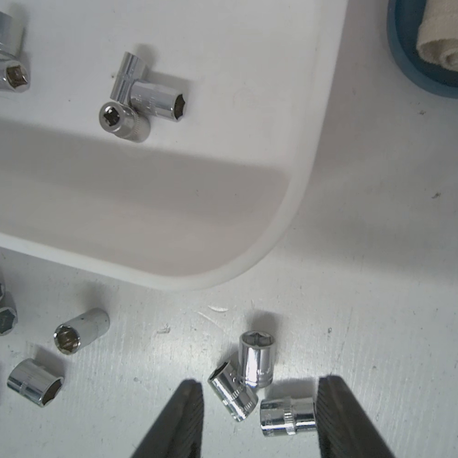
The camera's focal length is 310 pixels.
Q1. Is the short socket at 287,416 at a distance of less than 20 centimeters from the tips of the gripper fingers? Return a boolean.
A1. True

